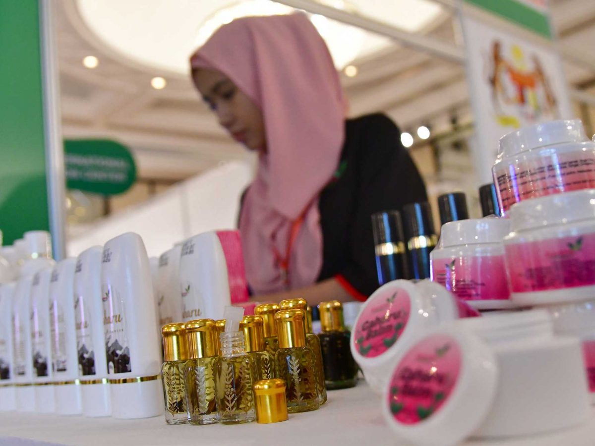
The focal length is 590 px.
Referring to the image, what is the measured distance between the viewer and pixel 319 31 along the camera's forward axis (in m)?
1.28

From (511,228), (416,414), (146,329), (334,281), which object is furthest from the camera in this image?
(334,281)

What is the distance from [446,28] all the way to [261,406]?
62.0 inches

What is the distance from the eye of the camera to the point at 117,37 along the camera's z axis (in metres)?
2.29

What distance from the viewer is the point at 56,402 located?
662 millimetres

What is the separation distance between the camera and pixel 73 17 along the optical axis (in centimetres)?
159

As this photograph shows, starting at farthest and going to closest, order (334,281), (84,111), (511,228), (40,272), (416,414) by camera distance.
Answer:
(84,111) > (334,281) > (40,272) > (511,228) > (416,414)

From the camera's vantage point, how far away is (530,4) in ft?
6.56

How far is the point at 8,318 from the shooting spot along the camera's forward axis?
76 centimetres

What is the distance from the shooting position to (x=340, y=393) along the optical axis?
1.90 ft

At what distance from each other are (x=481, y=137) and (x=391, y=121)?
0.62m

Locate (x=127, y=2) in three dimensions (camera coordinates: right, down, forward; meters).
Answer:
(-0.54, -0.71, 1.88)

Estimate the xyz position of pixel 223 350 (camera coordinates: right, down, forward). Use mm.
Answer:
(-58, 100, 460)

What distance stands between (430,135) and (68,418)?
140 inches

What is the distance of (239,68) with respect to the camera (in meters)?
1.16

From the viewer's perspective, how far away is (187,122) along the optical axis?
400cm

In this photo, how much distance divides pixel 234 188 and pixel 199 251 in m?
1.99

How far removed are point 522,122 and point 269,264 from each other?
1.04m

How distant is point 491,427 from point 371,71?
306 cm

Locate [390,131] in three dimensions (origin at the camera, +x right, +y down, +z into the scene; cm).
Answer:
(18, -18, 113)

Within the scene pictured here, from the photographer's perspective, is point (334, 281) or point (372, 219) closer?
point (372, 219)

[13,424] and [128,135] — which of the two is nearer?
[13,424]

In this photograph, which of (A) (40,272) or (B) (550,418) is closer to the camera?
(B) (550,418)
